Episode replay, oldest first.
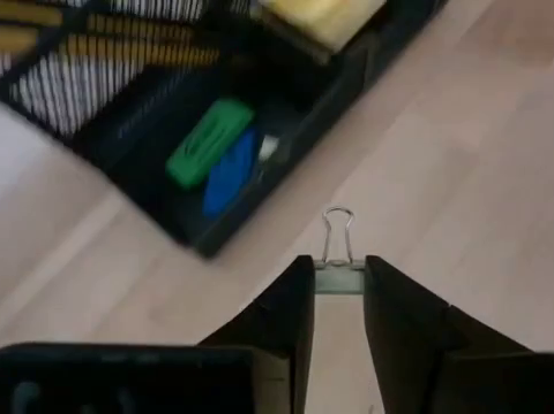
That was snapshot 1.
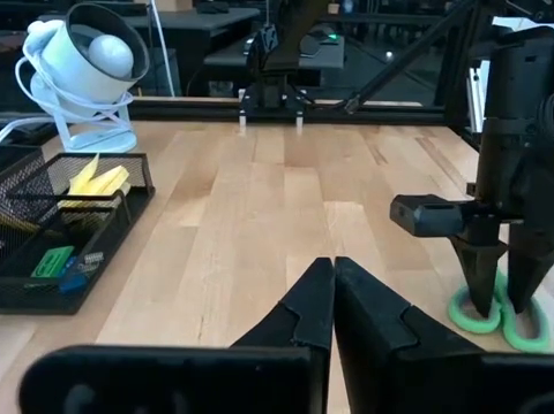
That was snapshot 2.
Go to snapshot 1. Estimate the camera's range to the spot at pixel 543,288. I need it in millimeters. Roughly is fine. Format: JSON {"value_mm": 164}
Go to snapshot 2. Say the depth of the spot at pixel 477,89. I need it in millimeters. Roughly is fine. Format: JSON {"value_mm": 660}
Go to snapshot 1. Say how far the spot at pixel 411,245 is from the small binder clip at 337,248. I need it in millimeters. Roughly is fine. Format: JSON {"value_mm": 36}
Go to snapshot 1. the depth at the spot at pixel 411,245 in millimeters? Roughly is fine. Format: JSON {"value_mm": 177}
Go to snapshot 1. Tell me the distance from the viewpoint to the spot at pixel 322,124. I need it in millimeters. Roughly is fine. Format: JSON {"value_mm": 176}
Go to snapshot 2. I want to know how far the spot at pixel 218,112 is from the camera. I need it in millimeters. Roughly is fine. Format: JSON {"value_mm": 733}
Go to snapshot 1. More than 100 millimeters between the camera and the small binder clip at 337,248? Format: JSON {"value": true}
